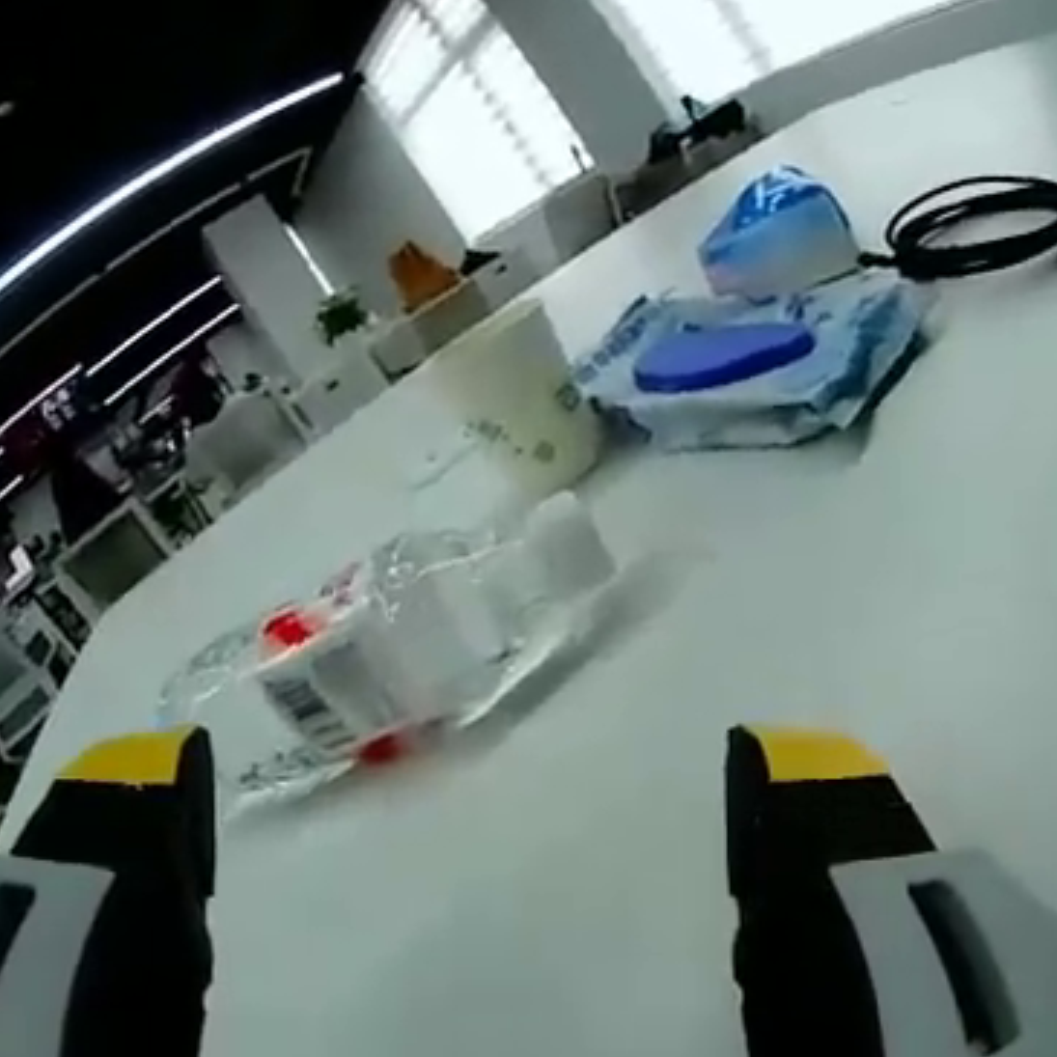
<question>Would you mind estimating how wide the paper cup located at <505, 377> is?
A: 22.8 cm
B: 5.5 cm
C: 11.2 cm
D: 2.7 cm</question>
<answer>B</answer>
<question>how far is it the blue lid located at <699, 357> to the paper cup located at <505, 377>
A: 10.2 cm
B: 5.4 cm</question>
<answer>A</answer>
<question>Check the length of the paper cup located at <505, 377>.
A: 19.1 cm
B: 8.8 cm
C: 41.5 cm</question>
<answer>B</answer>
